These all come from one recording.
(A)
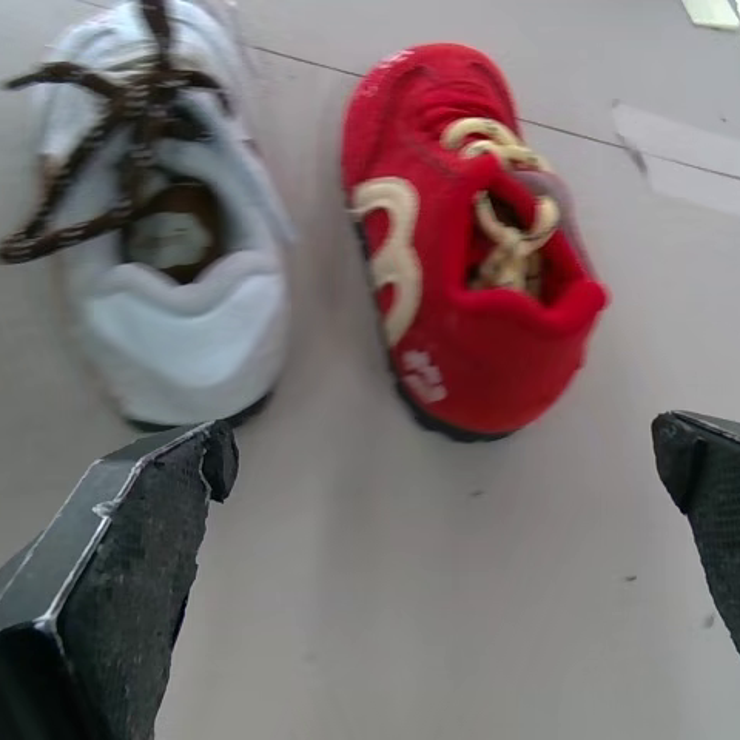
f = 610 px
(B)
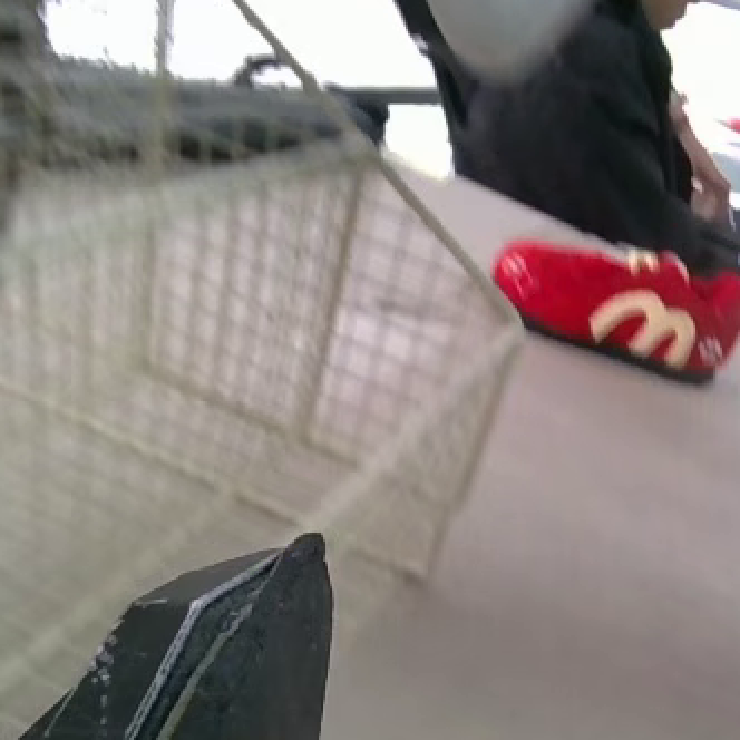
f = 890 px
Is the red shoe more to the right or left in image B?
Right.
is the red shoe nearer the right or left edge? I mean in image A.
Right.
